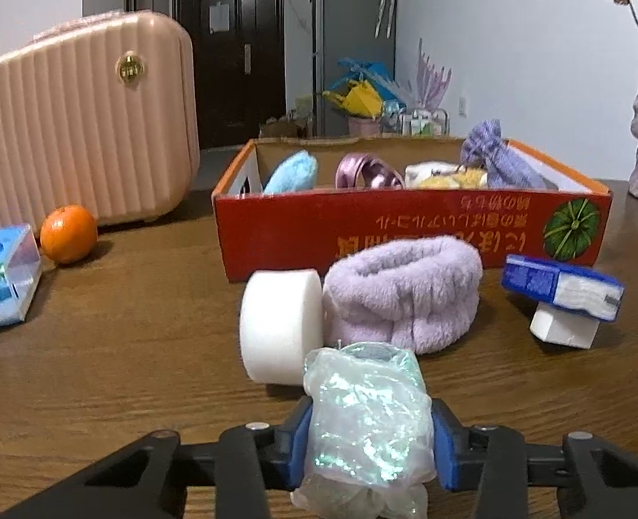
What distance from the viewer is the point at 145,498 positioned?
0.066m

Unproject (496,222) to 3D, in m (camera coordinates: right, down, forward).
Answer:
(0.135, -0.031, 0.313)

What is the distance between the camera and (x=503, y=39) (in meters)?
1.329

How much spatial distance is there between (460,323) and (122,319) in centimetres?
23.5

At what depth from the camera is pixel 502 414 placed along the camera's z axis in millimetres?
195

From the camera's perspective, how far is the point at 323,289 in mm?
231

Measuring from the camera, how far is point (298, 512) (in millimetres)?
153

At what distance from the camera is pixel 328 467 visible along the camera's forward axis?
0.113m

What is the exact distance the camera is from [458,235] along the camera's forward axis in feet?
1.043

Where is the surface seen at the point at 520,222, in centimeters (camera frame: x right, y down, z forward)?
(15.6, -3.1, 31.3)

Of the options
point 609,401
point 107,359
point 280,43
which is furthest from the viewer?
point 280,43

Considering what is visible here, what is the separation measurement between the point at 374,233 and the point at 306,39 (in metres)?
4.564

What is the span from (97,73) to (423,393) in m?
0.435

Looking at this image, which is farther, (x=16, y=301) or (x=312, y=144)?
(x=312, y=144)

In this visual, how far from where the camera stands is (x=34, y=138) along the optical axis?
392 mm

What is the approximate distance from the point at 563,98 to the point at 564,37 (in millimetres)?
191

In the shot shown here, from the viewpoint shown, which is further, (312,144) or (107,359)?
(312,144)
